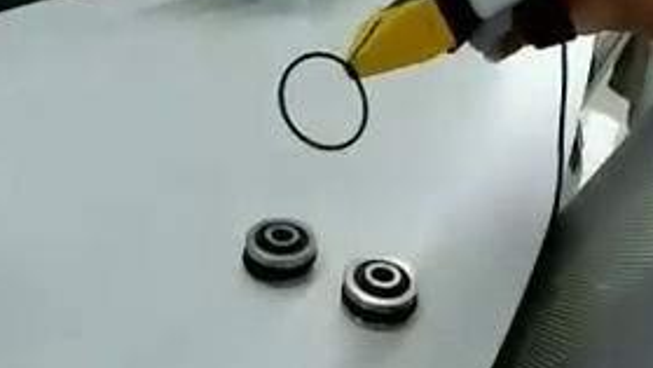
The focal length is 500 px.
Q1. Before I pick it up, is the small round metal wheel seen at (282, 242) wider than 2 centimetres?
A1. Yes.

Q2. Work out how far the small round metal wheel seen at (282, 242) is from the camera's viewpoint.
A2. 284 millimetres.

